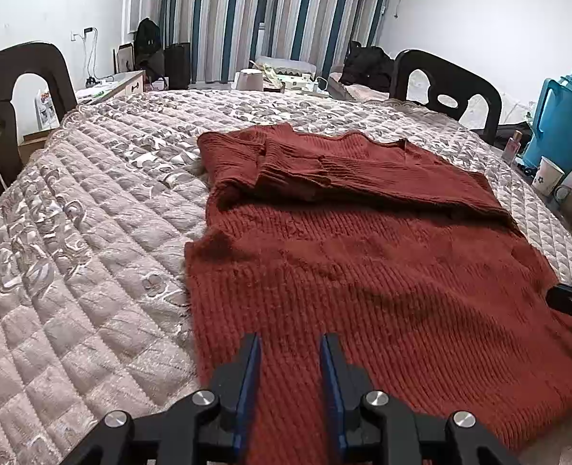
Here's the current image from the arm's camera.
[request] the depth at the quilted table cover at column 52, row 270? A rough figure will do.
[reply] 6 inches.
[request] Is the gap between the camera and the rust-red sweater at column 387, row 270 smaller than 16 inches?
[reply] yep
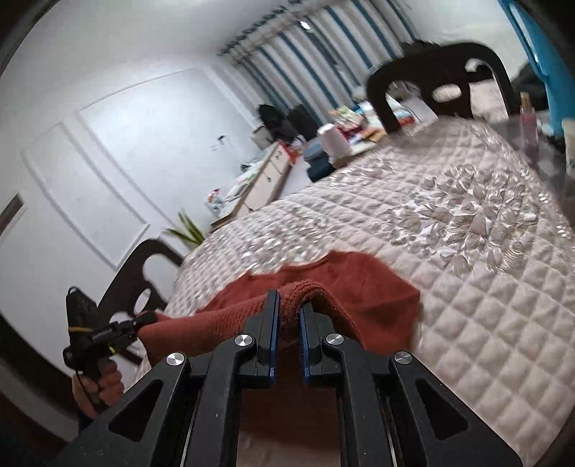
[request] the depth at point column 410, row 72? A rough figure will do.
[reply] 13 inches.
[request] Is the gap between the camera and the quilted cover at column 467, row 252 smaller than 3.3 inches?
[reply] nope
